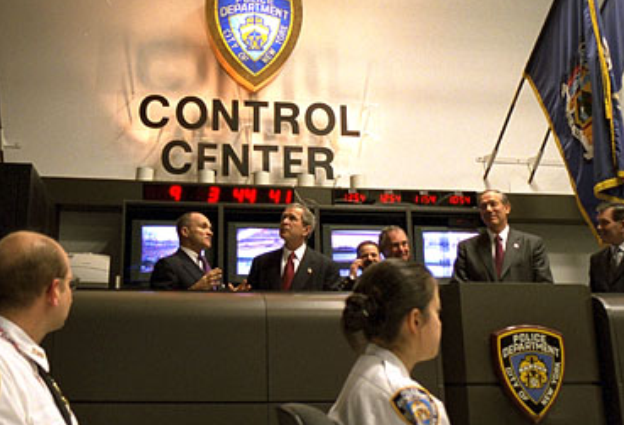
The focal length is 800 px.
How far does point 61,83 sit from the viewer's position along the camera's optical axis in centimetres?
692

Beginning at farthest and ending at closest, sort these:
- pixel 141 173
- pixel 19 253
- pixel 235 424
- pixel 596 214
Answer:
pixel 141 173, pixel 596 214, pixel 235 424, pixel 19 253

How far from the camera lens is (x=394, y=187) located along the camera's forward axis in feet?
23.7

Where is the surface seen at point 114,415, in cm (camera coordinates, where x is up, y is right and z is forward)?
(-86, -84, 345)

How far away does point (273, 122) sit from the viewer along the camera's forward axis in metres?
7.16

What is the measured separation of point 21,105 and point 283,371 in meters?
4.29

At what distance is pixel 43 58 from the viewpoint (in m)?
6.94

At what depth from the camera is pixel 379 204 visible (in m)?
6.63

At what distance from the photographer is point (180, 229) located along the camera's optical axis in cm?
521

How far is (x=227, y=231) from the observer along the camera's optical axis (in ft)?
21.1

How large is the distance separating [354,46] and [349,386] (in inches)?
221

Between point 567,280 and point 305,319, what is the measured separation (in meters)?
4.22

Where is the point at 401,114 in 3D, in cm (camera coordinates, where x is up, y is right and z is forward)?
(91, 83, 739)

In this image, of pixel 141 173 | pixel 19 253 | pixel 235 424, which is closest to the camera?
pixel 19 253

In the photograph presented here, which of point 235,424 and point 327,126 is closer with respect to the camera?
point 235,424

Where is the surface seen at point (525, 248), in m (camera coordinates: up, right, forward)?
(-0.23, 1.41, 5.38)

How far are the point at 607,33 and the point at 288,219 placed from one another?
2.62 meters

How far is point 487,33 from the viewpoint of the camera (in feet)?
25.3

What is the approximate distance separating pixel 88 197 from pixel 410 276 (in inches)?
183

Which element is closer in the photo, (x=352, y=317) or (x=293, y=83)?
(x=352, y=317)

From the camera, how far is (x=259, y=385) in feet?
11.7

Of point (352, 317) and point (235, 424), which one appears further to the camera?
point (235, 424)

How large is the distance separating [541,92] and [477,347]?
2.98m
